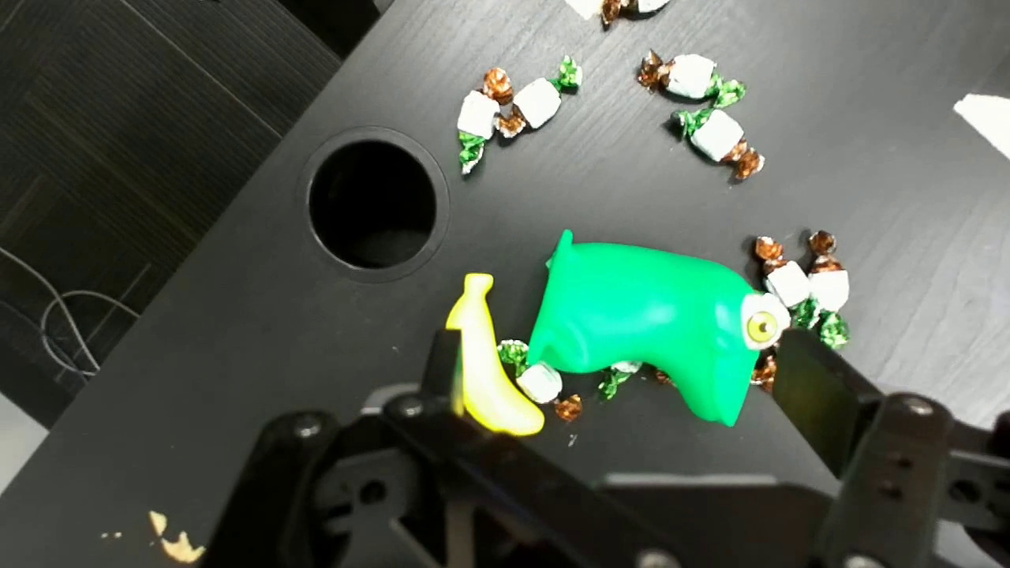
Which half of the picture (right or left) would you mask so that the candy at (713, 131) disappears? right
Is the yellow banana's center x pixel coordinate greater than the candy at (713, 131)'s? no
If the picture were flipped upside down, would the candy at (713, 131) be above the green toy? no
